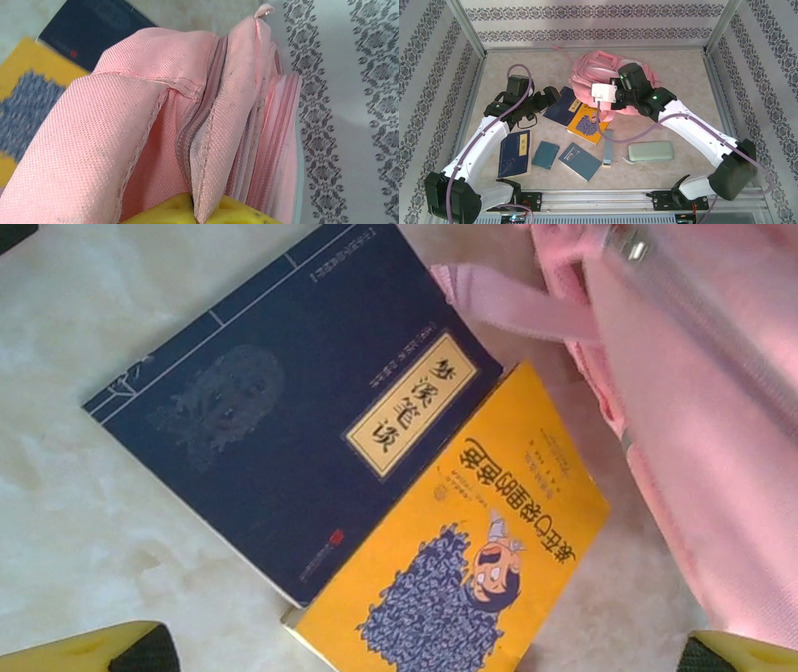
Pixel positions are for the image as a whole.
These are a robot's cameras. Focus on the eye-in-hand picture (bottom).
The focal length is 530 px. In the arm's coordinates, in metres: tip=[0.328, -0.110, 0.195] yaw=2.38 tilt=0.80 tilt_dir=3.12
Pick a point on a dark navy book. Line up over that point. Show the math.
Dark navy book: at (270, 441)
Spot straight below the gripper: (184, 551)
Error right in the picture ≈ 0.035 m
Error up in the picture ≈ 0.050 m
Picture right, in the arm's axes = (cos(yaw), sin(yaw)) = (cos(2.38), sin(2.38)) = (-0.724, 0.690)
Picture up, in the arm's axes = (-sin(yaw), cos(yaw)) = (-0.690, -0.724)
Move = error right × picture right + error up × picture up = 0.035 × (-0.724, 0.690) + 0.050 × (-0.690, -0.724) = (-0.060, -0.012) m
New position = tip + move = (0.328, -0.110) + (-0.060, -0.012) = (0.268, -0.122) m
Length of the move = √((-0.060)² + (-0.012)²) = 0.061 m
Lined up to begin with (within 0.02 m)? 0.061 ≥ 0.02, so no
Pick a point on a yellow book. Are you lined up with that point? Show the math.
Yellow book: at (472, 578)
Spot straight below the gripper: (184, 551)
Error right in the picture ≈ 0.156 m
Error up in the picture ≈ -0.025 m
Picture right, in the arm's axes = (cos(yaw), sin(yaw)) = (cos(2.38), sin(2.38)) = (-0.724, 0.690)
Picture up, in the arm's axes = (-sin(yaw), cos(yaw)) = (-0.690, -0.724)
Move = error right × picture right + error up × picture up = 0.156 × (-0.724, 0.690) + (-0.025) × (-0.690, -0.724) = (-0.096, 0.126) m
New position = tip + move = (0.328, -0.110) + (-0.096, 0.126) = (0.232, 0.016) m
Length of the move = √((-0.096)² + 0.126²) = 0.158 m
Lined up (within 0.02 m)? 0.158 ≥ 0.02, so no
